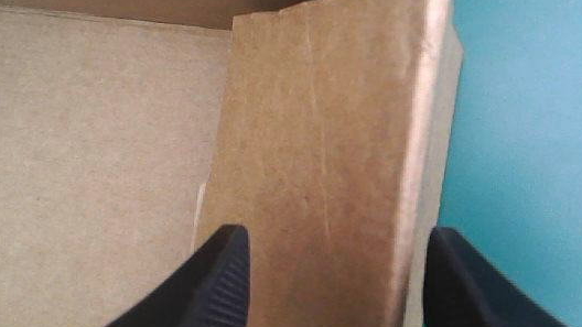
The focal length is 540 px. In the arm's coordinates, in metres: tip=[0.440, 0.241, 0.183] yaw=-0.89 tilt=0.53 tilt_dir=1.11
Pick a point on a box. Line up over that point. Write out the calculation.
Box: at (191, 76)
Going straight down, the gripper lands at: (337, 264)
Error right in the image ≈ -0.087 m
Error up in the image ≈ 0.064 m
Image right, in the arm's axes = (cos(yaw), sin(yaw)) = (cos(-0.89), sin(-0.89)) = (0.629, -0.777)
Image up, in the arm's axes = (-sin(yaw), cos(yaw)) = (0.777, 0.629)
Move = error right * image right + error up * image up = -0.087 * (0.629, -0.777) + 0.064 * (0.777, 0.629) = (-0.005, 0.108) m
Goal = tip + move = (0.440, 0.241) + (-0.005, 0.108) = (0.435, 0.349) m
Length of the move = sqrt((-0.005)^2 + 0.108^2) = 0.108 m
Lined up before the move (within 0.02 m)? 0.108 >= 0.02, so no
